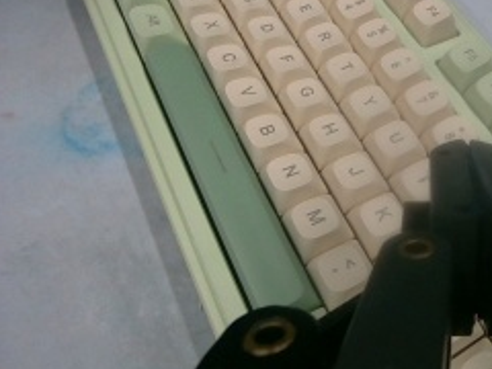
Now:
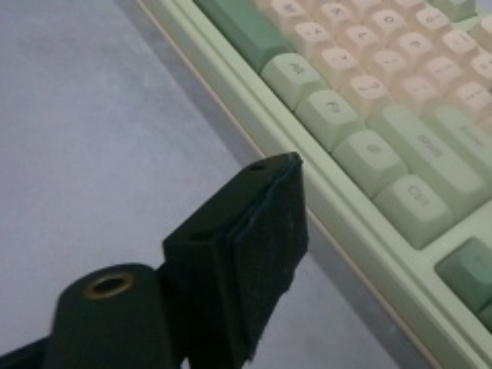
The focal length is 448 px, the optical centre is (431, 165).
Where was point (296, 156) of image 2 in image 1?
on the gripper
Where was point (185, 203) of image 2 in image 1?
out of view
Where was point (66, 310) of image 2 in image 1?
on the gripper
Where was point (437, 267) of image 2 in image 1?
out of view
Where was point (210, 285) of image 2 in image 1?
on the gripper
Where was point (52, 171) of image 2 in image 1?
out of view
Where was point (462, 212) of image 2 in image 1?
out of view
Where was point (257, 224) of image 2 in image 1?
on the gripper
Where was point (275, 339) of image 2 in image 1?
out of view
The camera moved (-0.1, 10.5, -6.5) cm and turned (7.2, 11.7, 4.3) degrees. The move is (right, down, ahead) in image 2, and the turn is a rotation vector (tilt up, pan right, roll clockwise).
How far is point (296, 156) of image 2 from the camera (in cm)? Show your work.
Same point in image 1: it moves with the camera, so can't triangulate
Estimated depth ≈ 9.6 cm
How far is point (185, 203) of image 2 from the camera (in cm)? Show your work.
Same point in image 1: out of view, so can't triangulate
Estimated depth ≈ 15.1 cm
